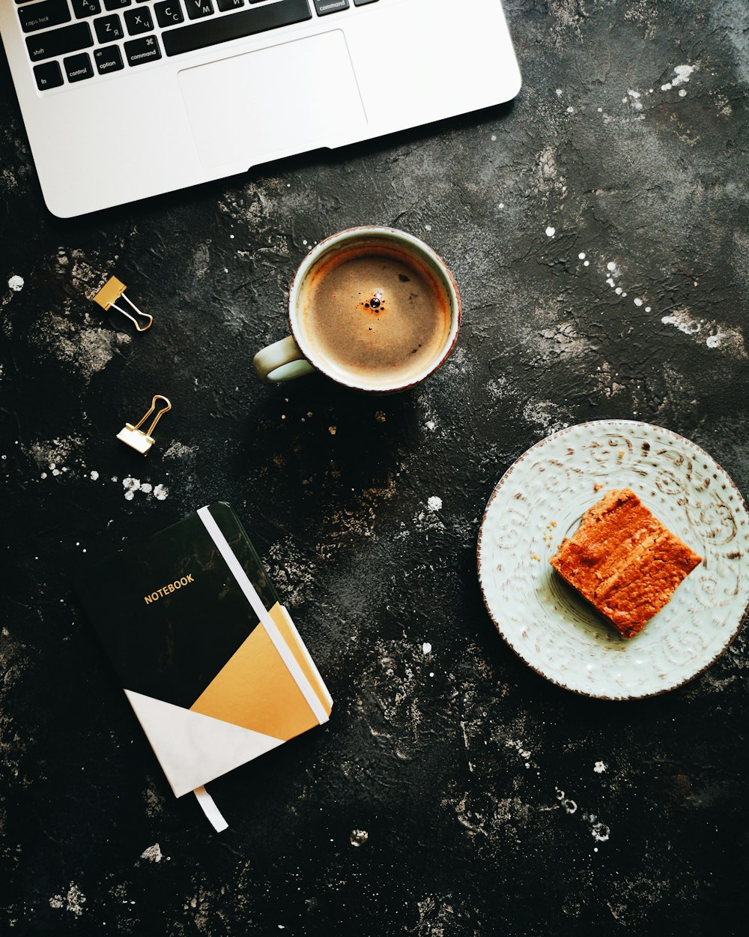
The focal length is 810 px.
Query: Give me the depth of the coffee cup at (368, 313). (in centimetres) Round it. Return JSON.
Result: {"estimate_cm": 46}
Query: Distance of the white ceramic mug at (311, 356) from the lens? (in centimetres) Round it. Return JSON.
Result: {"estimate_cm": 44}
Query: How far does the spot at pixel (259, 201) lie from the point of view of this shot? (in centimetres) Round it. Return JSON.
Result: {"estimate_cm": 51}
Query: The white ceramic mug at (311, 356) and the notebook at (205, 648): distance? (in centimetres) Round it. Return JSON.
Result: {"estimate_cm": 19}
Query: Let me check the distance from the slice of cake at (625, 561) to the coffee cup at (368, 313). (in centimetres) Round it. Return JSON.
Result: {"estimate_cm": 21}
Query: Depth reading at the slice of cake at (625, 561)? (in centimetres) Round it. Return JSON.
Result: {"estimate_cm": 47}
Query: Where along the depth axis is the notebook at (205, 648), counting from the camera? (in centimetres) Round it. Return JSON.
Result: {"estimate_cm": 49}
Query: What's the camera depth reading for the spot at pixel (273, 510)? (in centimetres) Round it. Return JSON.
Result: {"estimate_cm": 51}
